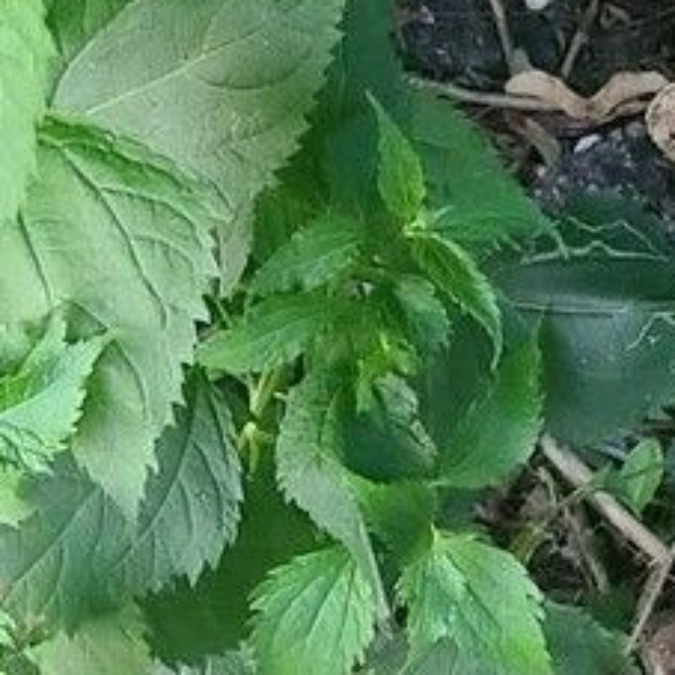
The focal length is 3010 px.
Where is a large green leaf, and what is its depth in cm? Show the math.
Position in the image: (105, 283)
Endpoints: (78, 123), (132, 506)
Size in pixels = √((132 − 78)² + (506 − 123)²) = 387 px
Real size ≈ 10.0 cm
Depth = focal length × real size ÷ size in pixels = 3010 × 10.0 ÷ 387 = 77.8 cm
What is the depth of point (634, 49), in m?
1.245
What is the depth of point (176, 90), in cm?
79.1
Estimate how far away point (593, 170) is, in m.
1.200
